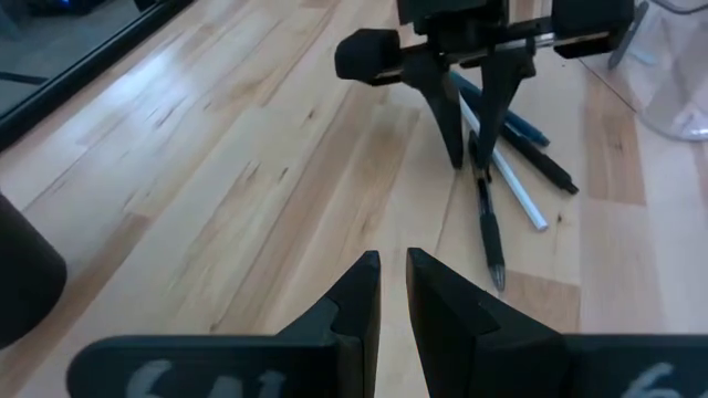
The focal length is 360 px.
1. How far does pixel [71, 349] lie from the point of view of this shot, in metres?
0.229 metres.
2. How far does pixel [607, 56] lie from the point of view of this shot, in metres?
0.356 metres.
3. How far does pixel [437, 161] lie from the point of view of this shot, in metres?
0.295 metres.
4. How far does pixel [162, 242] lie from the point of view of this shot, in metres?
0.274 metres.
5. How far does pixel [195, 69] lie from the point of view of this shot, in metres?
0.427 metres.
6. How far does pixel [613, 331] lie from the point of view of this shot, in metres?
0.203 metres.
